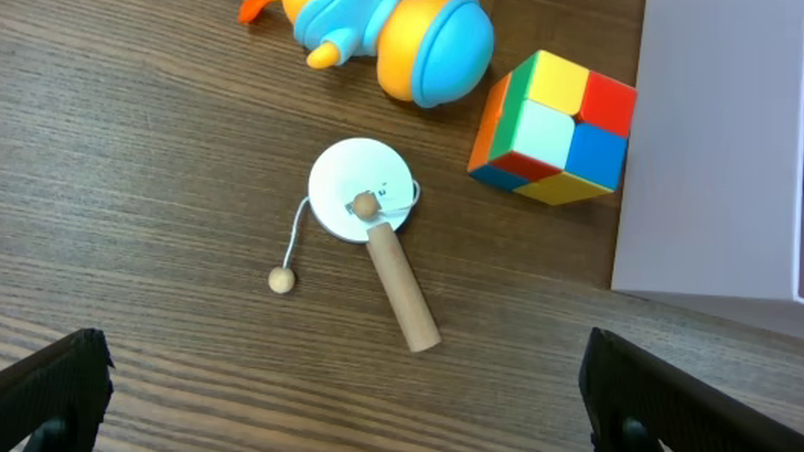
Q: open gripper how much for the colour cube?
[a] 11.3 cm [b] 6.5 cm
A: b
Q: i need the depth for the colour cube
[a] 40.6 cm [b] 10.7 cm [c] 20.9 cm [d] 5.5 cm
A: c
